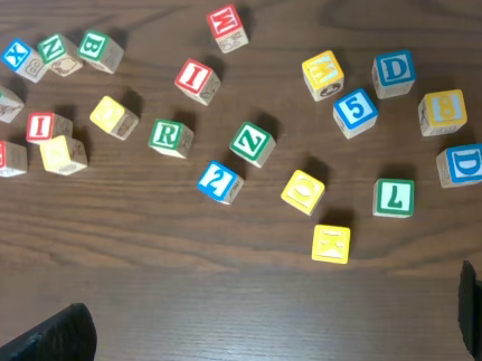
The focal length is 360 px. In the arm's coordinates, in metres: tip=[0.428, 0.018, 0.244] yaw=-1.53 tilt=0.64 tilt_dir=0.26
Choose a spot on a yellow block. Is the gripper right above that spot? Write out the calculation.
Yellow block: pixel (331, 236)
Where the gripper would land: (309, 277)
Error right in the image ≈ 0.021 m
Error up in the image ≈ 0.036 m
Image right, in the arm's axes = (cos(yaw), sin(yaw)) = (cos(-1.53), sin(-1.53)) = (0.041, -0.999)
Image up, in the arm's axes = (-sin(yaw), cos(yaw)) = (0.999, 0.041)
Move = error right · image right + error up · image up = 0.021 · (0.041, -0.999) + 0.036 · (0.999, 0.041) = (0.037, -0.020) m
New position = tip + move = (0.428, 0.018) + (0.037, -0.020) = (0.465, -0.002) m
Distance to move = √(0.037² + (-0.020)²) = 0.042 m
Lined up (within 0.02 m)? 0.042 ≥ 0.02, so no
